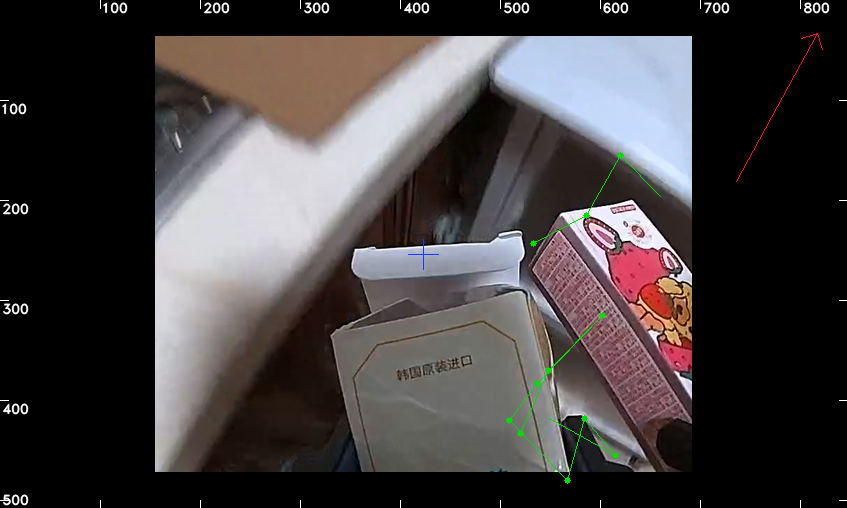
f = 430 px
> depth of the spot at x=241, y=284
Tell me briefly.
185 mm.
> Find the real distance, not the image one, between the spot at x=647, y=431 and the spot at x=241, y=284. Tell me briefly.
About 183 mm apart.
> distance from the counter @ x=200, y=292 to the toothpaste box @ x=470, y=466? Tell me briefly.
They're about 153 mm apart.
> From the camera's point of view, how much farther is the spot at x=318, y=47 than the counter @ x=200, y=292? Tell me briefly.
Around 65 mm, I think.
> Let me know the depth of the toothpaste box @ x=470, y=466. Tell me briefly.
Close to 85 mm.
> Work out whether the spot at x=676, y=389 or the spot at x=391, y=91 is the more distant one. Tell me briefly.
The spot at x=391, y=91.
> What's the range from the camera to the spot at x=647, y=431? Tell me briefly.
Close to 137 mm.
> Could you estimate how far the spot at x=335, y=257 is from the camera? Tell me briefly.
I'd say 227 mm.
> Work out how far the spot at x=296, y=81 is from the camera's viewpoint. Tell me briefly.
Roughly 233 mm from the viewpoint.
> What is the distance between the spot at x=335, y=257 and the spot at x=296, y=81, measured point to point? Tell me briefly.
108 mm
